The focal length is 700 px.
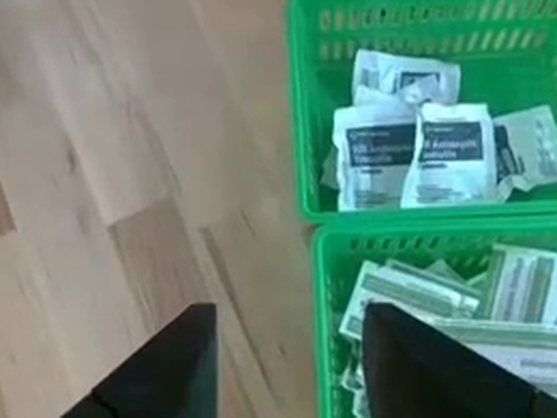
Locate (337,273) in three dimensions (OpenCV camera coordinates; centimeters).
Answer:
(2.6, 2.9, 31.8)

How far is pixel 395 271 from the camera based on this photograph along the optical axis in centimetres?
31.2

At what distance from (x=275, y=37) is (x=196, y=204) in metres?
0.104

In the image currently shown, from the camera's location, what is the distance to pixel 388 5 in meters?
0.336

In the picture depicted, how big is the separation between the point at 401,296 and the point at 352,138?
82 millimetres

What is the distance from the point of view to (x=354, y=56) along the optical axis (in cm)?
36.4

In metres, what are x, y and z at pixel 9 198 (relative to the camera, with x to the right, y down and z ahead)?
(-0.144, -0.006, 0.361)

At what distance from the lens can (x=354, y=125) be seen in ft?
1.119

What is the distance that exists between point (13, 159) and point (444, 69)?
9.17 inches

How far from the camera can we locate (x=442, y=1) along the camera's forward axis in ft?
1.104

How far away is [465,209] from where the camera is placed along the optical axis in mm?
298

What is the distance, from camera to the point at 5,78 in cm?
37.9

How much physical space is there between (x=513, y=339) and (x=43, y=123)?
0.259 meters

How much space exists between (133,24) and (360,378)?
22.9cm

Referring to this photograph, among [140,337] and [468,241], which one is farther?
[140,337]

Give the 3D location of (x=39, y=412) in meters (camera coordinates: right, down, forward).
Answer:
(-0.117, 0.100, 0.332)

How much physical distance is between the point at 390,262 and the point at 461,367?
0.240m

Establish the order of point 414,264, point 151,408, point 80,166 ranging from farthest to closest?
1. point 80,166
2. point 414,264
3. point 151,408

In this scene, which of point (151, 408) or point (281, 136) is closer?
point (151, 408)

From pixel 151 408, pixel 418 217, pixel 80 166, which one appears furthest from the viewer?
pixel 80 166

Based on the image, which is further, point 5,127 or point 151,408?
point 5,127

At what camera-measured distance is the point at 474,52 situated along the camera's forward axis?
371mm

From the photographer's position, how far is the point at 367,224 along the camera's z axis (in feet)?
0.974
